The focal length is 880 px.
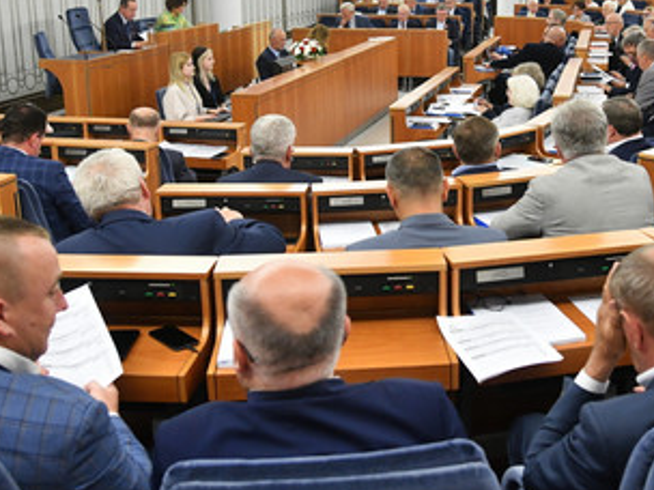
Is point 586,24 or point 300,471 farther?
point 586,24

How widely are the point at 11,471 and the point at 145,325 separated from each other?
43.9 inches

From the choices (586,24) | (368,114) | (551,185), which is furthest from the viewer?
(586,24)

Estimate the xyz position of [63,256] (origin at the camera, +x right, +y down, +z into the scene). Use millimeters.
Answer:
(-800, 30, 2837)

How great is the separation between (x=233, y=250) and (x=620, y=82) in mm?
6327

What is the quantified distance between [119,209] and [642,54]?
539cm

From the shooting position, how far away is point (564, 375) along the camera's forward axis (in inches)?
105

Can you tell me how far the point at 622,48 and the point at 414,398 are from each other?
8177mm

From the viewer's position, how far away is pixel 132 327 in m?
2.80

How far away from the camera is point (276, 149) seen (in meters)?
4.21

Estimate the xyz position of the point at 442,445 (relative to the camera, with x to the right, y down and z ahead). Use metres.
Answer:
(0.19, 0.32, 1.43)

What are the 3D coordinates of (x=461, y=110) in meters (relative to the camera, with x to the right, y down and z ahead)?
(1.14, -1.14, 7.37)

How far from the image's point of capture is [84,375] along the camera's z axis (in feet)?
7.92

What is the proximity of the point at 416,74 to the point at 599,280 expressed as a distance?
9.78 m

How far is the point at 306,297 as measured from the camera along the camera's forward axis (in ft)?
5.76

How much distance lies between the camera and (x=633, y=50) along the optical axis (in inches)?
334

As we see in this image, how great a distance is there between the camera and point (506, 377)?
2482 mm

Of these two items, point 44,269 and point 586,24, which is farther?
point 586,24

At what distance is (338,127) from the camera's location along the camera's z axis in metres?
9.21

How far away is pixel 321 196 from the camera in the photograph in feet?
12.2

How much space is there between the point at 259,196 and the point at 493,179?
102 cm

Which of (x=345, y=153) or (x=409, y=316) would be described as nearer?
(x=409, y=316)

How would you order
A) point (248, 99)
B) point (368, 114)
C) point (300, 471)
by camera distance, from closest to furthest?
1. point (300, 471)
2. point (248, 99)
3. point (368, 114)
